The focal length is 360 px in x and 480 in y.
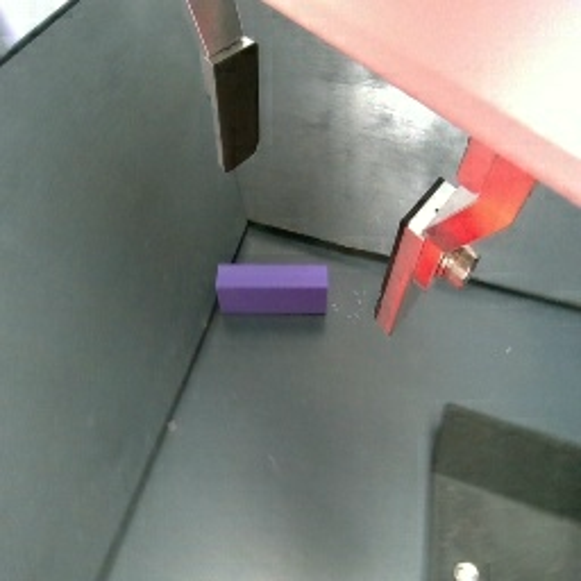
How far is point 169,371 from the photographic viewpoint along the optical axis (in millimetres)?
296

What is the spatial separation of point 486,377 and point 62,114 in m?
0.376

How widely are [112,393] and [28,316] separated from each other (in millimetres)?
67

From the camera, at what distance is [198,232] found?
1.111ft

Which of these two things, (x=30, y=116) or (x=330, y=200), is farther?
(x=330, y=200)

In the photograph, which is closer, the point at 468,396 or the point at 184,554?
the point at 184,554

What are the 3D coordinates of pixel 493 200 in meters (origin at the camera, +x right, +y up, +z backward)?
(0.056, 0.019, -0.095)

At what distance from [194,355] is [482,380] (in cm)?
25.1

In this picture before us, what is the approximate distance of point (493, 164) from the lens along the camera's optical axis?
92 mm

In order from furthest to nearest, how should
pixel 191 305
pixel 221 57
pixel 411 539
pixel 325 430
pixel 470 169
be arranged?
pixel 191 305, pixel 325 430, pixel 411 539, pixel 221 57, pixel 470 169

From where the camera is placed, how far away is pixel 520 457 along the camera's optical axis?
0.797ft

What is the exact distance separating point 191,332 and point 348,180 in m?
0.188

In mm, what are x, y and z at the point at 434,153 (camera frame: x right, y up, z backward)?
(143, 100, -335)

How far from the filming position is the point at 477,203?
0.098m

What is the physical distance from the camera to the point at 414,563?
0.786 ft

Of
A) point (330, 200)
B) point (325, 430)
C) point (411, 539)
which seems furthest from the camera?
point (330, 200)

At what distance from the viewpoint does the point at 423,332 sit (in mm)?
323

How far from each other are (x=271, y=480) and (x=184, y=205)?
198mm

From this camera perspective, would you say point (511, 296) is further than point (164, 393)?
Yes

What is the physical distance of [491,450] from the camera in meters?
0.247

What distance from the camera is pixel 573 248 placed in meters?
0.316

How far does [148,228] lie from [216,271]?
7.1 centimetres

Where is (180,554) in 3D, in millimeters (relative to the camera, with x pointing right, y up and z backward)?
(-73, -138, -248)
